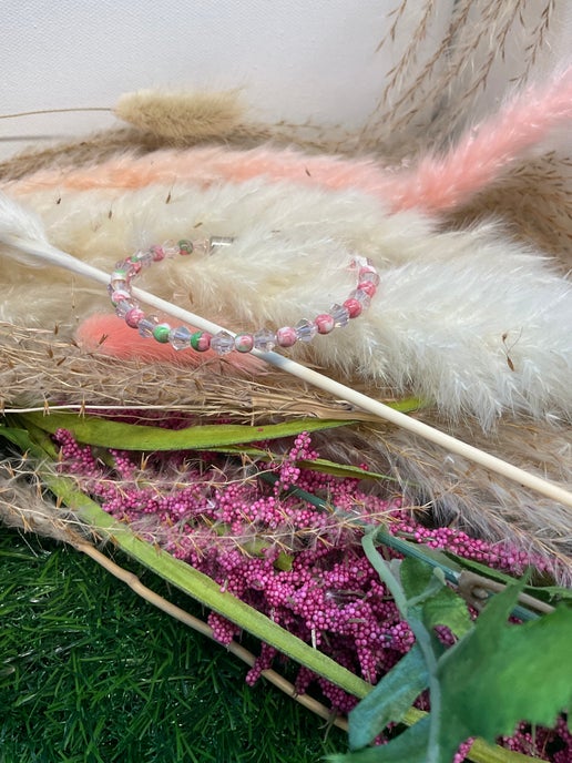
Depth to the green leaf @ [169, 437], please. 21.1 cm
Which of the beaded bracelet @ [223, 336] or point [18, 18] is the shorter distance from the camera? the beaded bracelet @ [223, 336]
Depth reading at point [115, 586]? 21.9 cm
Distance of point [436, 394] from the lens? 20.3 cm
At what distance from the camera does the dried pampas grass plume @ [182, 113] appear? 26.0 cm
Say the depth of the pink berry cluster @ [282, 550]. 19.9 cm
